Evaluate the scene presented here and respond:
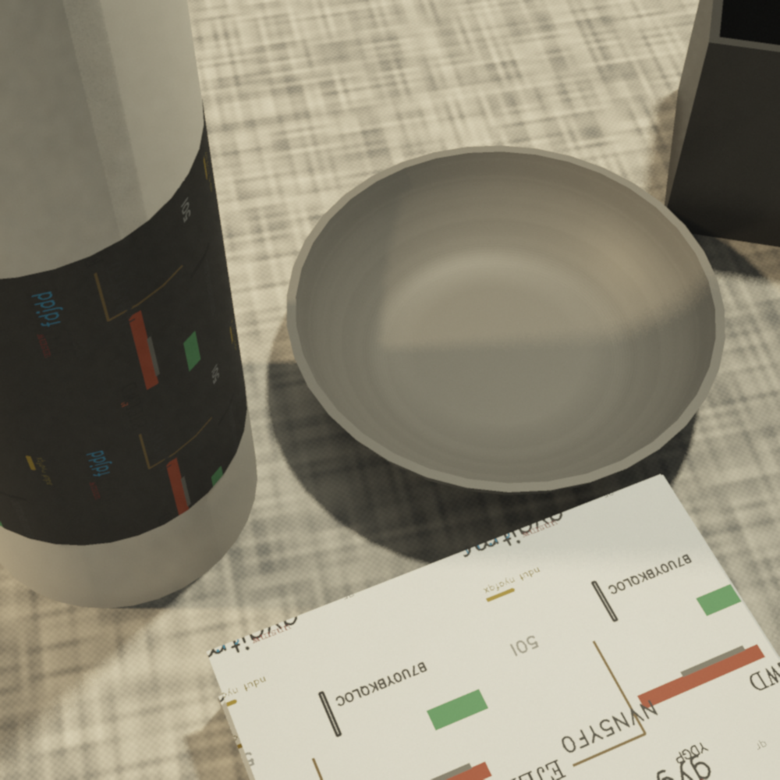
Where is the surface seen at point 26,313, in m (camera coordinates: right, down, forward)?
(-0.077, -0.016, 0.287)

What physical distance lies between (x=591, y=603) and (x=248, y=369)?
149 millimetres

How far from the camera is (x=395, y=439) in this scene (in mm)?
424

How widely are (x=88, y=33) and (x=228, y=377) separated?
0.137 metres

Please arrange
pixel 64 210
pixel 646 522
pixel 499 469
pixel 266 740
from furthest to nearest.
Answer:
pixel 499 469 → pixel 646 522 → pixel 266 740 → pixel 64 210

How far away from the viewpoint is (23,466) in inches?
13.28

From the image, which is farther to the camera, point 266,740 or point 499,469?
point 499,469

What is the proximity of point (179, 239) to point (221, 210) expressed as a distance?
0.649 ft

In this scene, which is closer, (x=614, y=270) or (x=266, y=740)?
(x=266, y=740)

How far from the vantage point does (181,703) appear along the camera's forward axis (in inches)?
15.25

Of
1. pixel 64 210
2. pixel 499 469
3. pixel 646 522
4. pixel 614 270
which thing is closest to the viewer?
pixel 64 210

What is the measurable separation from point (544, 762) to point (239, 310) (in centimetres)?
19.8

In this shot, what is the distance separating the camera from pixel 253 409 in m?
0.445

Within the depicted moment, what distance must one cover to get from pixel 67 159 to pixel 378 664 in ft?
0.545

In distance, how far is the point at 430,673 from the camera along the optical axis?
1.175 feet

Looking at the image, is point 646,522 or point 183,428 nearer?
point 183,428

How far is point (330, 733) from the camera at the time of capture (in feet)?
1.144

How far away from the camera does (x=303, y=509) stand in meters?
0.424

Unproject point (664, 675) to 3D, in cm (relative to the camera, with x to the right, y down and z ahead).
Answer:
(7.3, 7.6, 35.8)

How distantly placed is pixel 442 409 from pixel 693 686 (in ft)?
0.419

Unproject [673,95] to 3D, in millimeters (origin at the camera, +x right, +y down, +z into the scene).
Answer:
(112, -116, 531)

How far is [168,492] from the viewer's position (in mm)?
365

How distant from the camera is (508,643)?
363 mm
